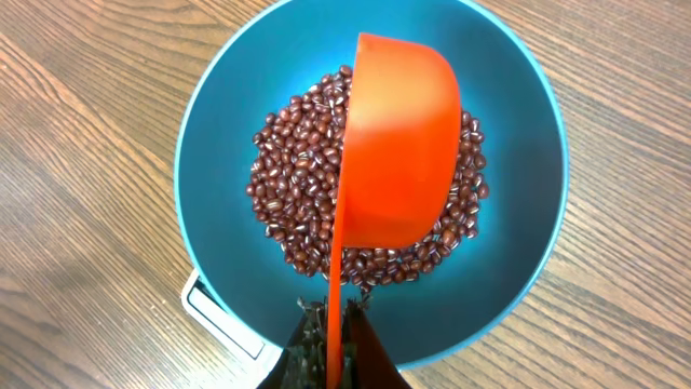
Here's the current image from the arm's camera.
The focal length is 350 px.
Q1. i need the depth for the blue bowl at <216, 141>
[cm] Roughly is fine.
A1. Close to 18 centimetres.

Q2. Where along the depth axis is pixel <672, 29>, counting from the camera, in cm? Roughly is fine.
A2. 22 centimetres or so.

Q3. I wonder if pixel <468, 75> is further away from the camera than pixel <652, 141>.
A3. no

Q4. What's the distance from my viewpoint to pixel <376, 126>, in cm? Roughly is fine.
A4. 10 centimetres or so.

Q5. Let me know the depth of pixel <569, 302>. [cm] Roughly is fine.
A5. It's about 22 centimetres away.

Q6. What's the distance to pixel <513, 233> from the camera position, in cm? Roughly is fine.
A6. The camera is 16 centimetres from pixel <513, 233>.

